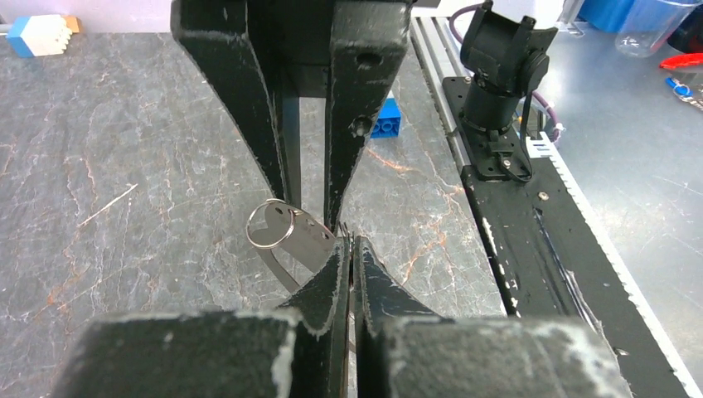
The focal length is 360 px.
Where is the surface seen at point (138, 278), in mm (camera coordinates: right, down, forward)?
(-202, 72, 328)

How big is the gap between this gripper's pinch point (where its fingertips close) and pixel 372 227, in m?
0.224

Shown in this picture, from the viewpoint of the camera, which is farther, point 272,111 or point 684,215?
point 684,215

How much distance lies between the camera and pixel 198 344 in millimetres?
32

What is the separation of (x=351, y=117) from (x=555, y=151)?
1.360 ft

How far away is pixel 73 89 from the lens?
1.634 ft

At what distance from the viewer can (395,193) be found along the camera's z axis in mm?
403

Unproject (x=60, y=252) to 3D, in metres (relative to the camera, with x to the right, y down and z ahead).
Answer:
(-0.285, 0.050, 0.341)

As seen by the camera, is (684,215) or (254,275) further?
(684,215)

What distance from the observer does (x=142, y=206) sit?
0.377 metres

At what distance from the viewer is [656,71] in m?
0.579

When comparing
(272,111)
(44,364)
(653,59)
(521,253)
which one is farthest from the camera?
(653,59)

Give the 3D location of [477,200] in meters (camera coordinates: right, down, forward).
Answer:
(0.134, 0.000, 0.399)

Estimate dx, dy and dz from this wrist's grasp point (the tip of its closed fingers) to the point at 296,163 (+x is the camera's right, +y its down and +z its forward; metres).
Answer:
(-0.026, -0.035, 0.017)

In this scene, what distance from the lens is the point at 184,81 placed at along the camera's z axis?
0.517 meters

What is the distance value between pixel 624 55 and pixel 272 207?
71.4 centimetres

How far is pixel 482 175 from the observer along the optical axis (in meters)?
0.413

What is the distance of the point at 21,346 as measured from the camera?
0.288m

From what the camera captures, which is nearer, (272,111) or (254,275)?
(272,111)

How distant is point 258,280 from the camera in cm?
33.2

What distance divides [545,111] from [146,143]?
0.526 meters

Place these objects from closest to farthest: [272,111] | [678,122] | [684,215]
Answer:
[272,111], [684,215], [678,122]

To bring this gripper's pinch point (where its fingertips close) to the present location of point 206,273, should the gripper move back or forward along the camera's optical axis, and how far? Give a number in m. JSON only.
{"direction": "forward", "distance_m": 0.185}

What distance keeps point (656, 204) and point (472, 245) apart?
230 millimetres

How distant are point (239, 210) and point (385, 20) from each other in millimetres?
319

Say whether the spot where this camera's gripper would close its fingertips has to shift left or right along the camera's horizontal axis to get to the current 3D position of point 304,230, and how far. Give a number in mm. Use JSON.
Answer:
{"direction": "left", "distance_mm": 21}

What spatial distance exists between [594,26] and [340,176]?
759 mm
